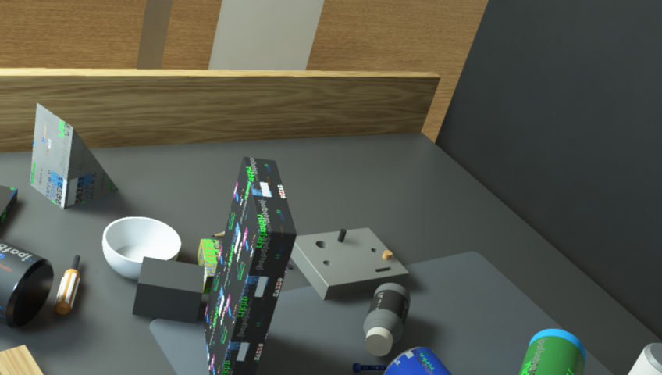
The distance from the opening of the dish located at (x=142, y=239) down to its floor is 0.033 metres.
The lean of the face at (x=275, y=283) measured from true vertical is 0°.
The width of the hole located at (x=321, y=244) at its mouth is 0.016 metres.
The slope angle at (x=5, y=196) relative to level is 0°.
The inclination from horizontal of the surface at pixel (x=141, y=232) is 72°.
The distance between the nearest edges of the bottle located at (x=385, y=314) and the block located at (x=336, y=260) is 0.023 metres.
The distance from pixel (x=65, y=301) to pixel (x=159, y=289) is 0.096 metres.
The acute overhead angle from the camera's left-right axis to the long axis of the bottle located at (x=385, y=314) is 75°.
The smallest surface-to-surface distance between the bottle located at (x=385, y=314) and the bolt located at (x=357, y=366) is 0.011 metres.
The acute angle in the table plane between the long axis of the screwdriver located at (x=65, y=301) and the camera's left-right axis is 84°.
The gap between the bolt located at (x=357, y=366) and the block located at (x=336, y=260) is 0.111 metres.
